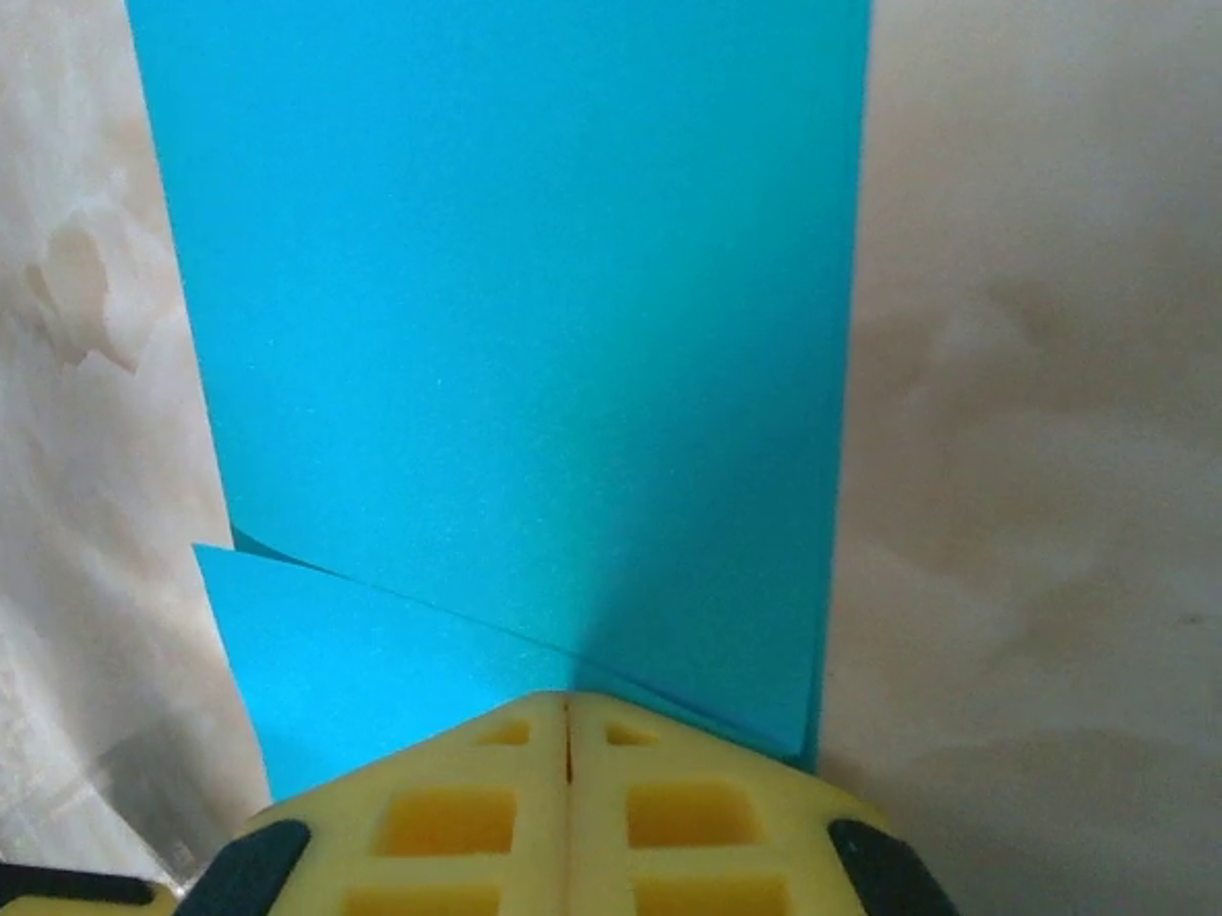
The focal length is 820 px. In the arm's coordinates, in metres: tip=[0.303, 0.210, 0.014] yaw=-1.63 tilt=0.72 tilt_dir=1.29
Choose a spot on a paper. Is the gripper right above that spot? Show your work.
Paper: pixel (522, 296)
Going straight down, the gripper lands at: (578, 726)
Gap right in the picture ≈ -0.007 m
Gap up in the picture ≈ 0.050 m
Picture right, in the arm's axes = (cos(yaw), sin(yaw)) = (cos(-1.63), sin(-1.63)) = (-0.059, -0.998)
Picture up, in the arm's axes = (-sin(yaw), cos(yaw)) = (0.998, -0.059)
Move = gap right * picture right + gap up * picture up = -0.007 * (-0.059, -0.998) + 0.050 * (0.998, -0.059) = (0.050, 0.004) m
Target = tip + move = (0.303, 0.210) + (0.050, 0.004) = (0.353, 0.214) m
Length of the move = sqrt(0.050^2 + 0.004^2) = 0.050 m
Lined up (within 0.02 m)? 0.050 >= 0.02, so no
